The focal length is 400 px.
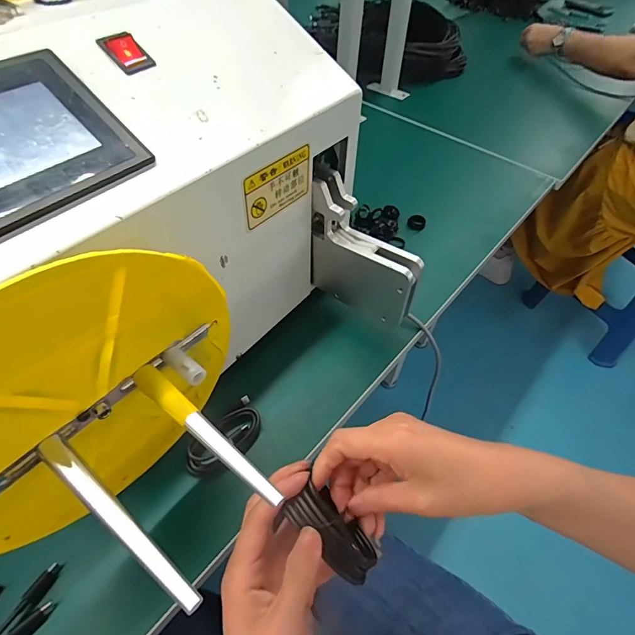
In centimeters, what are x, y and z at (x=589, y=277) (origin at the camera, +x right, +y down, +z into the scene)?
(81.2, -11.9, 118.1)

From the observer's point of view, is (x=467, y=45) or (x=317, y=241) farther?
(x=467, y=45)

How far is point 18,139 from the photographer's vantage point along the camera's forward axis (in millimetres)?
235

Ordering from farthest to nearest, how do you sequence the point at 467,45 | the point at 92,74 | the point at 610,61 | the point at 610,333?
the point at 610,333
the point at 467,45
the point at 610,61
the point at 92,74

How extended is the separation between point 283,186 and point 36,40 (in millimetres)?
187

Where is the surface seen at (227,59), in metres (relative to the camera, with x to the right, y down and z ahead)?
(-0.071, -0.205, 0.322)

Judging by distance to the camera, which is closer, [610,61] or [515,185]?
[515,185]

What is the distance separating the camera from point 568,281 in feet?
4.038

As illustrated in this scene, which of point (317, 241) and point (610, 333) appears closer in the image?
point (317, 241)

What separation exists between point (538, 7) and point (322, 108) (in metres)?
1.455

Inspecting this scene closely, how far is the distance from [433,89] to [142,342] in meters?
0.947

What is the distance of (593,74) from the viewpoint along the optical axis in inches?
35.86

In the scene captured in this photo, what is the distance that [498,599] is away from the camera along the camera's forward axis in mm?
748

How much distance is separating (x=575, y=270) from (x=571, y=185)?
269 mm

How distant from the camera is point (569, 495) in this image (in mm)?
256

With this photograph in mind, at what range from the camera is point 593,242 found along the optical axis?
3.590ft

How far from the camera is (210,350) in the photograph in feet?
0.989

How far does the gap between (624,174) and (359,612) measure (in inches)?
43.65

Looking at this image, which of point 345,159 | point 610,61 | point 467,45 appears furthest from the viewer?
point 467,45

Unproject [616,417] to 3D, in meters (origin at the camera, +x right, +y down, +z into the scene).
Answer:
(1.161, 0.389, 1.529)

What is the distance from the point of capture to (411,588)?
46.0cm

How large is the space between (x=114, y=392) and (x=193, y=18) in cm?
29.5

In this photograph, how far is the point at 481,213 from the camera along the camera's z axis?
66.2cm
